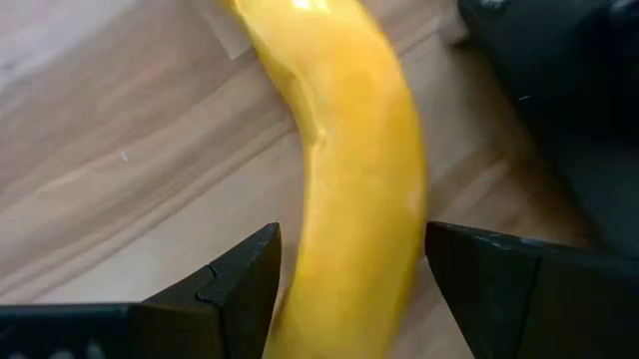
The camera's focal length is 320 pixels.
(1) Give the distance from the end effector fingertips to the banana at <354, 179>. I need it in millimeters. A rough figure will do. Number only.
Solution: 26
